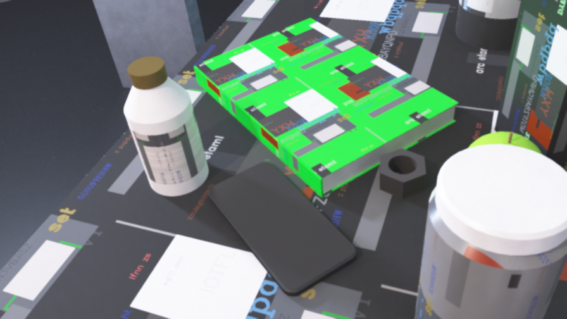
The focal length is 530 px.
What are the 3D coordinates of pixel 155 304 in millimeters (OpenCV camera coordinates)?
(-98, 111, 407)

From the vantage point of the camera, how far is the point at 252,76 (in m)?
0.59

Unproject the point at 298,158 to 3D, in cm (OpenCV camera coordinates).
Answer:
(1.3, -0.1, 48.3)

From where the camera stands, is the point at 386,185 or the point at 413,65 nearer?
the point at 386,185

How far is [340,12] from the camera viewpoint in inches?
28.91

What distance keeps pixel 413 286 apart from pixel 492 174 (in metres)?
0.16

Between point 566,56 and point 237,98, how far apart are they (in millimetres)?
307

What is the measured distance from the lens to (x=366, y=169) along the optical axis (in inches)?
19.46

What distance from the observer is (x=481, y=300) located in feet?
0.87

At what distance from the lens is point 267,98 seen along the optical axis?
21.91 inches

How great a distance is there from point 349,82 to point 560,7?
0.724 ft

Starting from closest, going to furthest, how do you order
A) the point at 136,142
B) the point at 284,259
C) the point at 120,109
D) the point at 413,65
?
the point at 284,259, the point at 136,142, the point at 413,65, the point at 120,109

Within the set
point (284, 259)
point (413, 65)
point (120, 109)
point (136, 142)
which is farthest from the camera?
point (120, 109)

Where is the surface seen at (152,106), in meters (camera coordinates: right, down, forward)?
(-0.107, -0.044, 0.436)

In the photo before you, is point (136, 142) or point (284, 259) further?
point (136, 142)

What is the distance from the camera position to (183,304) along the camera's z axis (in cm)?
40.4

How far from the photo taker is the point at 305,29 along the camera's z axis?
66.0 centimetres

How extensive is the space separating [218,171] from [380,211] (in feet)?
0.53

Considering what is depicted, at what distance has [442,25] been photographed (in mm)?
682

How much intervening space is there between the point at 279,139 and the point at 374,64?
15.8 cm

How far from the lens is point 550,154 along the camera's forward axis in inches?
17.78

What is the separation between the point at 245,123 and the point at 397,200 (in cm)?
18.2
